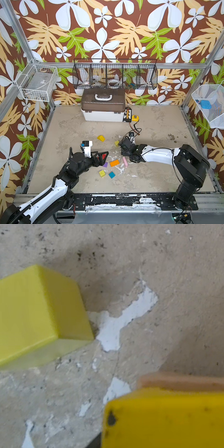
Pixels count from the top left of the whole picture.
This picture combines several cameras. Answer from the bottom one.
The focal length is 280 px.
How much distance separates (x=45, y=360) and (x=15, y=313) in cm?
2.8

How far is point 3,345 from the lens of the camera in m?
0.13

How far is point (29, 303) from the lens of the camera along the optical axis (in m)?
0.13

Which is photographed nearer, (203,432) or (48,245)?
(203,432)

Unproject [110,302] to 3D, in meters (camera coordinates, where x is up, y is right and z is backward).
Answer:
(0.016, 0.000, -0.148)

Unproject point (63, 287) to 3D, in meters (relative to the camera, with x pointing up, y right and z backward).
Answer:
(0.020, -0.019, -0.138)

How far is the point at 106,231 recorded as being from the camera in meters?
0.15

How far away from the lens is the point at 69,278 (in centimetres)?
14.7

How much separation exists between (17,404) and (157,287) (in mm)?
81

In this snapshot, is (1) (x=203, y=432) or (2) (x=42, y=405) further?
(2) (x=42, y=405)

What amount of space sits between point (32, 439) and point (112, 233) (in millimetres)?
96

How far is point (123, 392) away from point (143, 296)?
0.140 feet

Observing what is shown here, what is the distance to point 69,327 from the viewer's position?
0.13m

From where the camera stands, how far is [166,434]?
73 mm

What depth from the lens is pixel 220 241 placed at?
0.13 metres

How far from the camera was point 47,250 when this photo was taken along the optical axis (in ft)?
0.53
